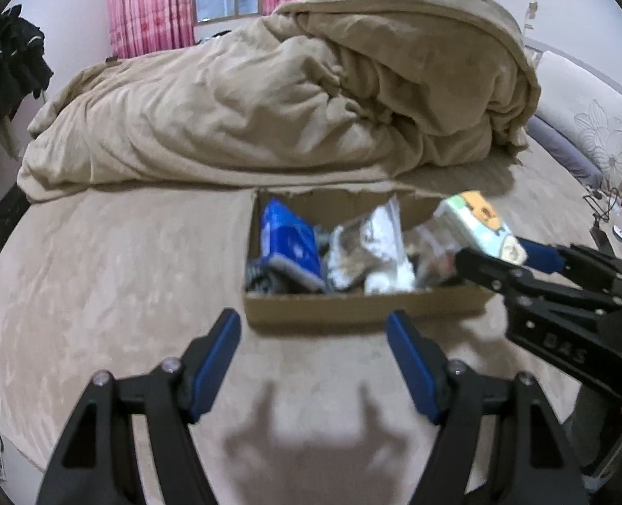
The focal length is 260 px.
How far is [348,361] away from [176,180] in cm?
38.3

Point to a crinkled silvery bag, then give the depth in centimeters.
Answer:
[368,246], 22.5 centimeters

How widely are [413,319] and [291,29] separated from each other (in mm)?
509

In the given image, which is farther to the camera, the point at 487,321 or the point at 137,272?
the point at 137,272

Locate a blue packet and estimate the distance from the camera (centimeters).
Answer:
[288,238], 20.3 centimeters

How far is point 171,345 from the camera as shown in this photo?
8.39 inches

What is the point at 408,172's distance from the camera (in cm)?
42.9

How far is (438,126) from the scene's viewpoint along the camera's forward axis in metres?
0.365

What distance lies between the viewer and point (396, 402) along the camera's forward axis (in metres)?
0.194

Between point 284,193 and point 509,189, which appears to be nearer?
point 284,193

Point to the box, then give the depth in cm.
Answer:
(356,309), 20.7 cm

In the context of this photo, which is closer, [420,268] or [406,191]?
[420,268]

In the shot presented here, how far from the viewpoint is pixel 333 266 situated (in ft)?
0.833

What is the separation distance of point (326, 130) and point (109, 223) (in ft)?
1.197

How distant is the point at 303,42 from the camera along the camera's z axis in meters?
0.311

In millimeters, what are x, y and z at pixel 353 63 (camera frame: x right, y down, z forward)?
(65, -287, 318)

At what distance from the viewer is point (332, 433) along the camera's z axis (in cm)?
17.7

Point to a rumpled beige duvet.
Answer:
(271, 93)

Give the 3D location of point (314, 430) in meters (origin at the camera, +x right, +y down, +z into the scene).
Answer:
(0.003, 0.146, 0.178)

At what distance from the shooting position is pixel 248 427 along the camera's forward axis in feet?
0.576

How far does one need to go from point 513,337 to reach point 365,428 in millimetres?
152
